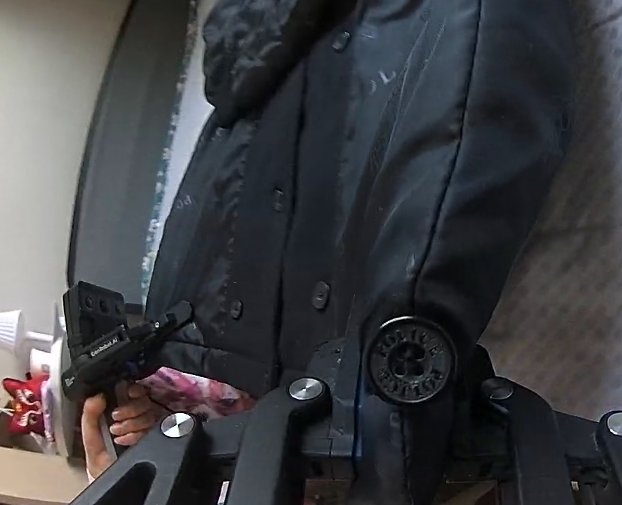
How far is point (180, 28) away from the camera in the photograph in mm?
1119

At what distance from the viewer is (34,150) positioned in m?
0.976

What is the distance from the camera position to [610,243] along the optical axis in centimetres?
12.5

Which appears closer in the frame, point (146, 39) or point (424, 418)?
point (424, 418)

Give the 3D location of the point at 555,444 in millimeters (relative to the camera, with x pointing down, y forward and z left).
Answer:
(35, 59, -40)

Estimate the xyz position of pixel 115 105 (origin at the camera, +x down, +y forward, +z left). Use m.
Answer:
(-0.385, 1.049, 0.567)

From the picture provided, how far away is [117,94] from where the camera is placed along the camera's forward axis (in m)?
1.052

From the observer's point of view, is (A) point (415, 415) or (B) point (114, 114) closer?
(A) point (415, 415)

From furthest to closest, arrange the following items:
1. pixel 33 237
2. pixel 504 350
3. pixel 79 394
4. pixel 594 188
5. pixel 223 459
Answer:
pixel 33 237 → pixel 79 394 → pixel 504 350 → pixel 594 188 → pixel 223 459

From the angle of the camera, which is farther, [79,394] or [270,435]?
[79,394]

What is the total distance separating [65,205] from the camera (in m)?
1.014

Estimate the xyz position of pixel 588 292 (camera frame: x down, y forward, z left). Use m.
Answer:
(0.017, 0.132, -0.101)

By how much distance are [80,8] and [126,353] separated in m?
1.195

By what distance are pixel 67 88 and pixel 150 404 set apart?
102.5 cm

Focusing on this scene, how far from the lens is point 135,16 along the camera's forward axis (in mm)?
1072

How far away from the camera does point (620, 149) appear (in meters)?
0.122

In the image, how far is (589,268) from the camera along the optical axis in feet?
0.433

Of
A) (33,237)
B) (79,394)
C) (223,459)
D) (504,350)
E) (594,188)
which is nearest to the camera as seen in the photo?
(223,459)

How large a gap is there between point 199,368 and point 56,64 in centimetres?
110.2

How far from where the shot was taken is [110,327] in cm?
41.4

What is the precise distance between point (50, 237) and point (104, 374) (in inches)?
33.16

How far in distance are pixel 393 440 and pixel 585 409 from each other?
10.2 cm
